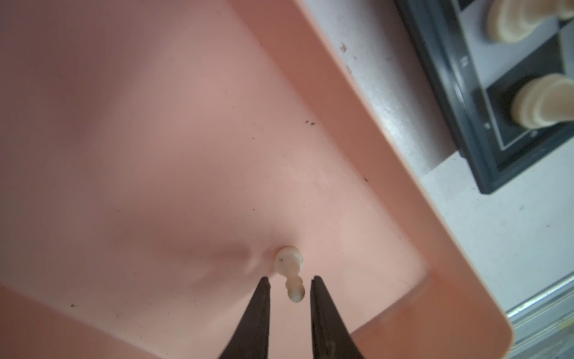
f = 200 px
Which way, right or left, should the robot turn its wrist to bring the pink tray at (196, 145) to the middle of the picture?
Left.
Moving the pink tray at (196, 145) away from the photo's centre by pulling: which side is the puller on, left or right?
Left.
